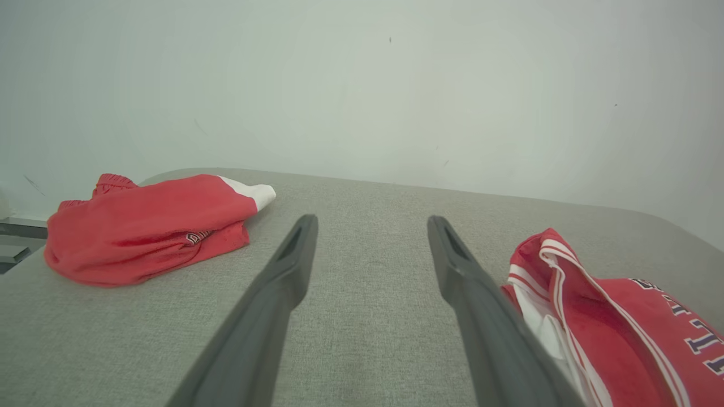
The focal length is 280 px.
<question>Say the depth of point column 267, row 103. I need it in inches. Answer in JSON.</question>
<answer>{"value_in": 23.2}</answer>
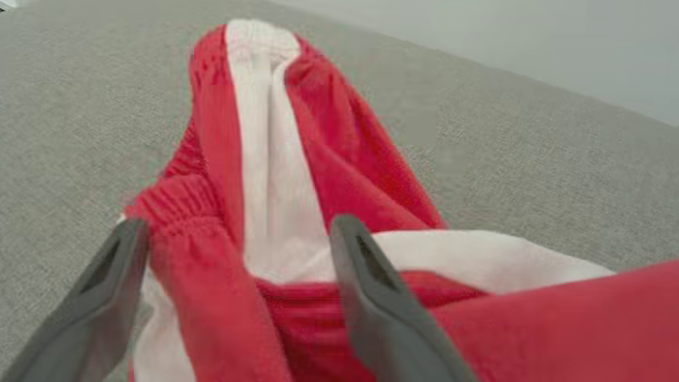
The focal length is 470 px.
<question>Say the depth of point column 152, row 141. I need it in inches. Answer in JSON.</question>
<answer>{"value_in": 9.6}</answer>
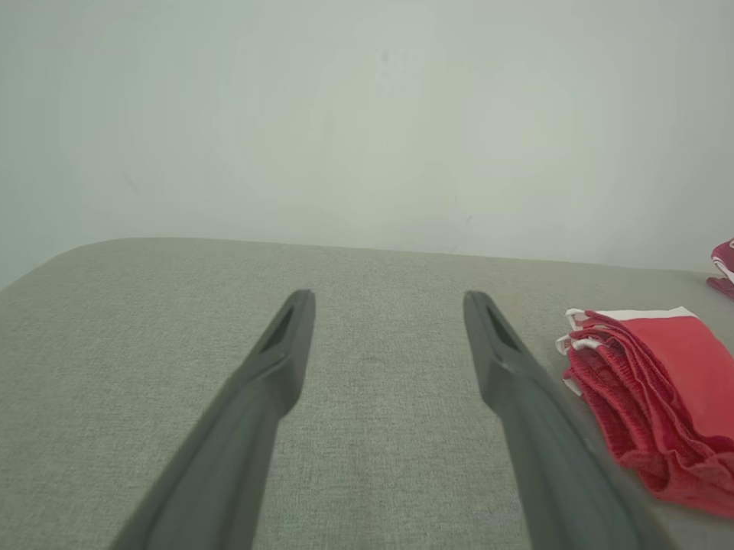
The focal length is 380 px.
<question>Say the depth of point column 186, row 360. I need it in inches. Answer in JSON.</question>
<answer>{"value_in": 10.7}</answer>
